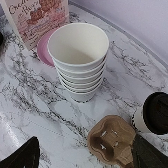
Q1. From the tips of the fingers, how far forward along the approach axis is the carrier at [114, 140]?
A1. 5.0 in forward.

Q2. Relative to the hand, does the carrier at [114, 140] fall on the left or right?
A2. Right!

